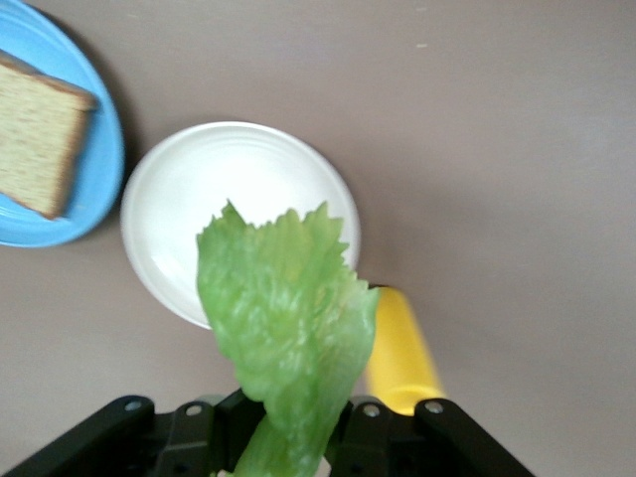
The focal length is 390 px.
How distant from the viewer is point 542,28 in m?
0.286

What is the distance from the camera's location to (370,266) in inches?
14.53

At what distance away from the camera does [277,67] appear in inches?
11.78

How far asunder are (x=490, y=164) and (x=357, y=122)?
120 millimetres

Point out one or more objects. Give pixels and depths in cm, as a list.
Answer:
- lettuce [288,317]: 11.1 cm
- yellow squeeze bottle [403,349]: 28.9 cm

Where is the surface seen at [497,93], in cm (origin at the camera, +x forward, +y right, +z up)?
(30.5, 14.2, 11.7)

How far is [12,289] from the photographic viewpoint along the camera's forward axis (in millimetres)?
384

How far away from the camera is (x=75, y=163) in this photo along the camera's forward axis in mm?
320

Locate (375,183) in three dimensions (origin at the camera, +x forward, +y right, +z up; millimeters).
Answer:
(336, 48, 50)

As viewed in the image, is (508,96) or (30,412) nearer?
(508,96)

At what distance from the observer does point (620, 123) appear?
31.4 centimetres

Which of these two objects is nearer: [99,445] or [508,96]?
[99,445]

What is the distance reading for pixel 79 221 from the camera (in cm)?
32.9

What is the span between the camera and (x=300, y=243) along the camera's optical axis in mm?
121

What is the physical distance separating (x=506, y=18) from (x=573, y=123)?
10.3cm

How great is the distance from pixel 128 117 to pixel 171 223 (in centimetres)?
9.4

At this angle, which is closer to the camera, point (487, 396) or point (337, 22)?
point (337, 22)
